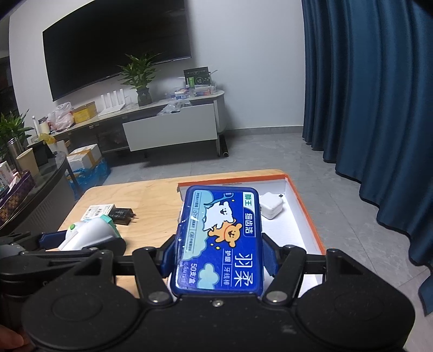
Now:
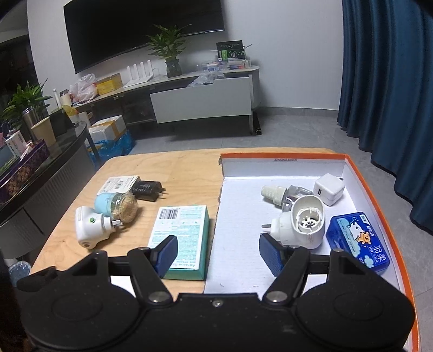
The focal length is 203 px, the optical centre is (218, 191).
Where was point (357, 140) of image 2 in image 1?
[321, 153]
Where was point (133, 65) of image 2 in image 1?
[106, 93]
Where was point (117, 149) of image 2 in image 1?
[94, 177]
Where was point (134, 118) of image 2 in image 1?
[108, 146]
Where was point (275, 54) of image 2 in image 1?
[240, 77]
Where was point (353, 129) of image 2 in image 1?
[317, 144]
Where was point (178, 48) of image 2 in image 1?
[148, 77]
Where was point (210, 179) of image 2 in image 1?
[172, 204]
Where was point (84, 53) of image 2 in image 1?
[61, 81]
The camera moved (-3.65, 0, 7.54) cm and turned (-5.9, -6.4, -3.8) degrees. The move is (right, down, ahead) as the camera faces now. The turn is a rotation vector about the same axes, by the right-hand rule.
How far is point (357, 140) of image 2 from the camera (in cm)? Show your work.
Match in image 1: (321, 153)
Lens distortion: too large to triangulate
Depth ≈ 115.8 cm
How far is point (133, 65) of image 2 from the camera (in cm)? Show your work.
Match in image 1: (106, 93)
Lens distortion: too large to triangulate
Depth ≈ 129.2 cm
